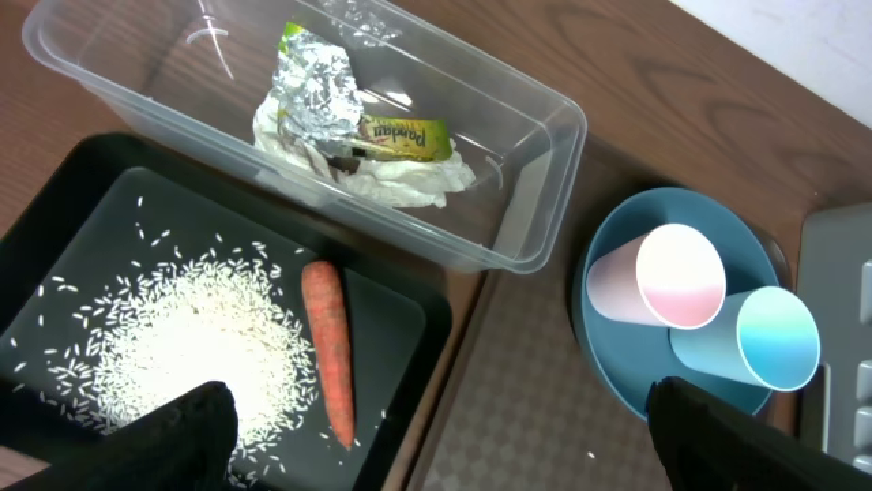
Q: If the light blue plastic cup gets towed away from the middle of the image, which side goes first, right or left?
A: right
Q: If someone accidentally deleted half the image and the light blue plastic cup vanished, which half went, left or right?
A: right
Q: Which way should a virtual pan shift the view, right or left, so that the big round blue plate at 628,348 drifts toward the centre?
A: right
